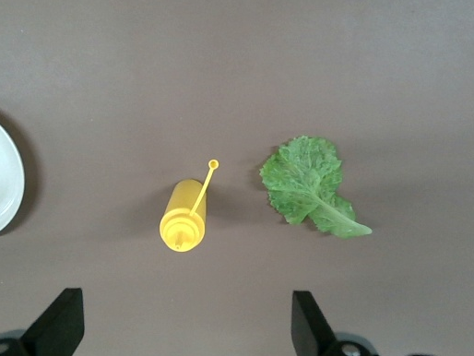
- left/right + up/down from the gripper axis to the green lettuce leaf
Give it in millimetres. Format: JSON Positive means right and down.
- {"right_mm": 132, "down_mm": -12}
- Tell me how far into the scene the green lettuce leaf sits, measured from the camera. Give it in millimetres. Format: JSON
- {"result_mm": 489}
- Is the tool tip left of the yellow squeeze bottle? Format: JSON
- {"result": false}
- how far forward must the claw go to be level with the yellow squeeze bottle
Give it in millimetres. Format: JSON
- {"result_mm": 196}
